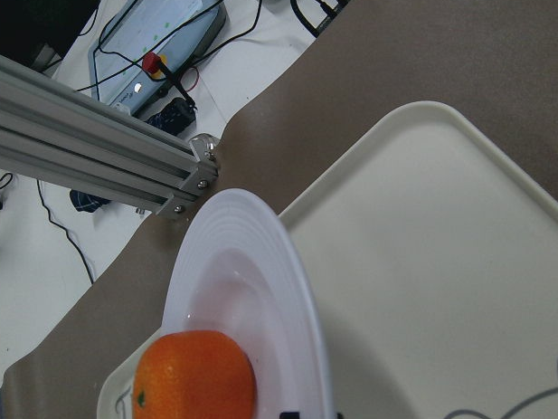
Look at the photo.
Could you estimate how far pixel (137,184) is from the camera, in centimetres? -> approximately 33 centimetres
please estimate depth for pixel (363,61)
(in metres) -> approximately 0.30 metres
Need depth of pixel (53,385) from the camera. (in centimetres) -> approximately 44 centimetres
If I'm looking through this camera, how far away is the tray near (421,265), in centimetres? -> approximately 24 centimetres
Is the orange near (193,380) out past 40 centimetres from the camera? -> no
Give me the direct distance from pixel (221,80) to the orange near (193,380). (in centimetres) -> approximately 45 centimetres
